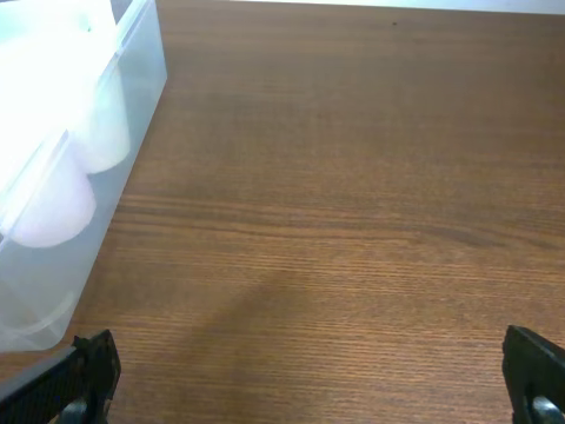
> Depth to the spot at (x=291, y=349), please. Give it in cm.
21.8 cm
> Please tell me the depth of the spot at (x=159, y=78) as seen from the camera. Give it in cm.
36.9 cm
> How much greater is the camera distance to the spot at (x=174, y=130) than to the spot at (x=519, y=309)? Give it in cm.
11.9 cm
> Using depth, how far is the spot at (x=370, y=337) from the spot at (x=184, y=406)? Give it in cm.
10.8 cm
